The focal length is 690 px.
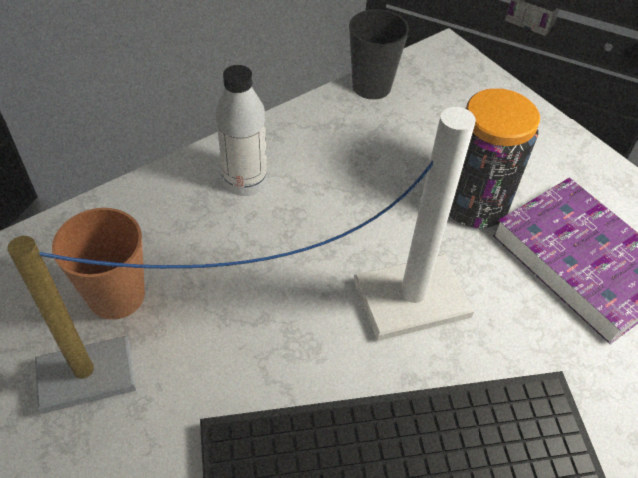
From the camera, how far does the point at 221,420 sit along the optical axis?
64.6 cm

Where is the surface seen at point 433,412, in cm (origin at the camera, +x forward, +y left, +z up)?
(65.8, -10.8, -16.5)

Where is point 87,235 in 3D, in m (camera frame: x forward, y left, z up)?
(0.705, 0.235, 0.004)

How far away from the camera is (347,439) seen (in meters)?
0.636

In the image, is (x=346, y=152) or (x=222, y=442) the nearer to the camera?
(x=222, y=442)

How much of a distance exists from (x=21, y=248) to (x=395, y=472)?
0.367 meters

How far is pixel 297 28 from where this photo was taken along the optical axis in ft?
8.539

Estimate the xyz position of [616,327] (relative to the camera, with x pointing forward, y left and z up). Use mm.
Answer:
(709, -304, -90)

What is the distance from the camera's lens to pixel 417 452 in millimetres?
630

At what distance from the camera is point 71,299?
738mm

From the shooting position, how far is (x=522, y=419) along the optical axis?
2.150 ft

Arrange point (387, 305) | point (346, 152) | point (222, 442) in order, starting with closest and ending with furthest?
point (222, 442)
point (387, 305)
point (346, 152)

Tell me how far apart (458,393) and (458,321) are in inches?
3.72

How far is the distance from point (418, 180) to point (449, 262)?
21.7 centimetres

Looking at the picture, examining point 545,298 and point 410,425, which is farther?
point 545,298

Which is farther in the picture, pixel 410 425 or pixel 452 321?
pixel 452 321

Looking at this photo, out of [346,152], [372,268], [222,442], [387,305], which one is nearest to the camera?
[222,442]

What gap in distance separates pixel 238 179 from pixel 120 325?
0.706 ft

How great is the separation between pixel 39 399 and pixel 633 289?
0.609m

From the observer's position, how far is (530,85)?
2017 mm

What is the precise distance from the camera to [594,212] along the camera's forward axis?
2.624ft

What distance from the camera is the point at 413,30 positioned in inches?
85.04

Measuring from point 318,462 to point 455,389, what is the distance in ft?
0.496
